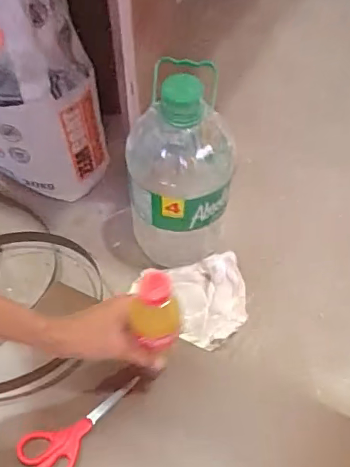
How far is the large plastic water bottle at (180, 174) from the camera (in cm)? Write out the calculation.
Edge pixels: (180, 59), (180, 267)
Physical size ≈ 29.6 cm
Size in the image = 267 - 59 = 208 px
Focal length ≈ 450 px
Distance = focal length · physical size / size in the image = 450 · 29.6 / 208 = 64.0 cm
